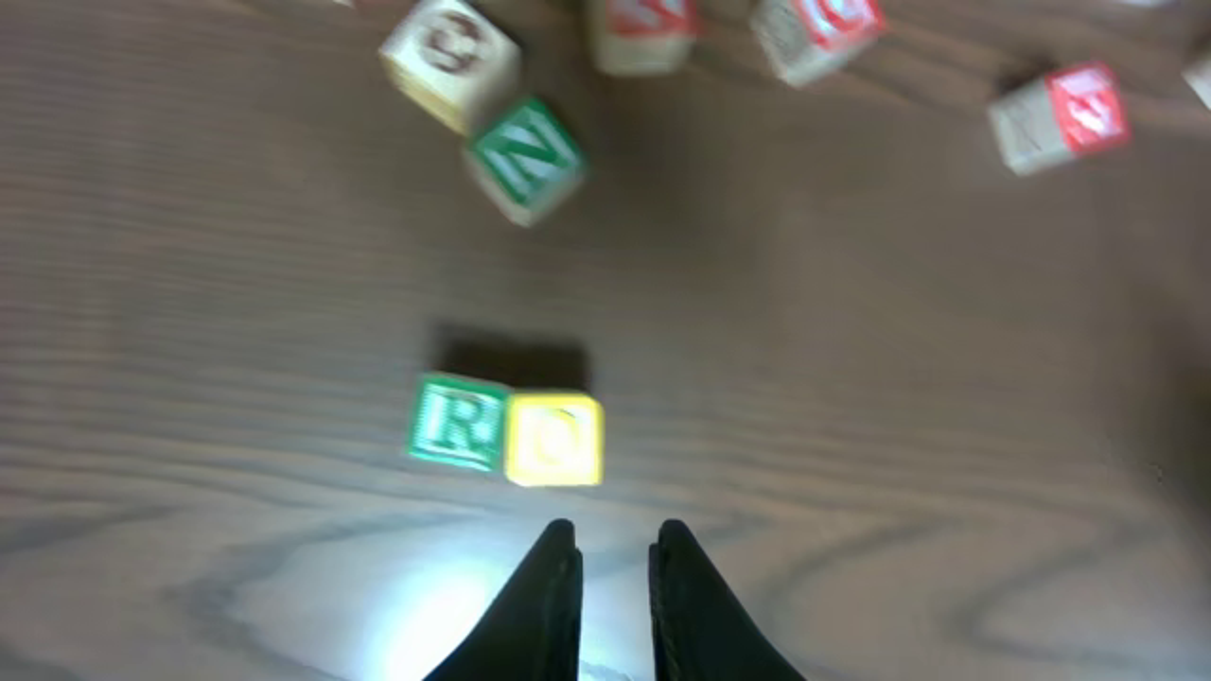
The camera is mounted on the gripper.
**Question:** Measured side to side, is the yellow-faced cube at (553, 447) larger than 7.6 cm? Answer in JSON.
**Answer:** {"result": false}

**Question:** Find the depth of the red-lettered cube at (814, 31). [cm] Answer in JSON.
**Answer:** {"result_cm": 22.6}

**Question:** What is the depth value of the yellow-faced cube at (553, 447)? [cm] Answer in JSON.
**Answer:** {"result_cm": 20.9}

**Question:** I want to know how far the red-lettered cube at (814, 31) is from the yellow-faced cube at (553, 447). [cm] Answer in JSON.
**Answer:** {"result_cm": 17.9}

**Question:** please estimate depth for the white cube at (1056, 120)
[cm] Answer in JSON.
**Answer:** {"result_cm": 24.4}

